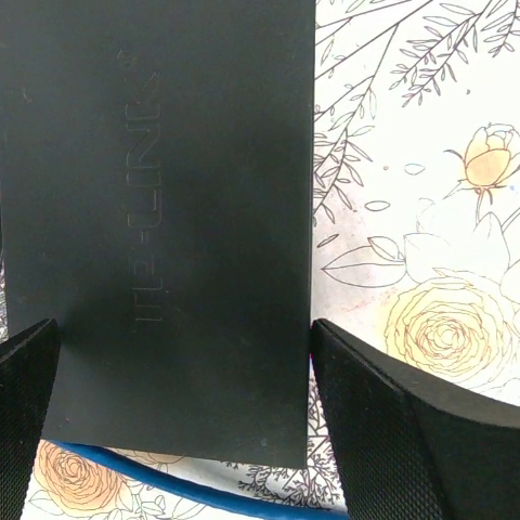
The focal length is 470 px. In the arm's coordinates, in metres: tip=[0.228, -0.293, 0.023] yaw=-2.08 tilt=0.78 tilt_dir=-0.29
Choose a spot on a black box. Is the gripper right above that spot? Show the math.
Black box: at (155, 89)
Spot straight below the gripper: (187, 323)
Error right in the picture ≈ -0.008 m
Error up in the picture ≈ 0.071 m
Picture right, in the arm's axes = (cos(yaw), sin(yaw)) = (cos(-2.08), sin(-2.08)) = (-0.487, -0.873)
Picture up, in the arm's axes = (-sin(yaw), cos(yaw)) = (0.873, -0.487)
Move = error right · picture right + error up · picture up = -0.008 · (-0.487, -0.873) + 0.071 · (0.873, -0.487) = (0.066, -0.028) m
Goal = tip + move = (0.228, -0.293) + (0.066, -0.028) = (0.294, -0.321) m
Distance to move = √(0.066² + (-0.028)²) = 0.072 m
Lined up (within 0.02 m)? 0.072 ≥ 0.02, so no
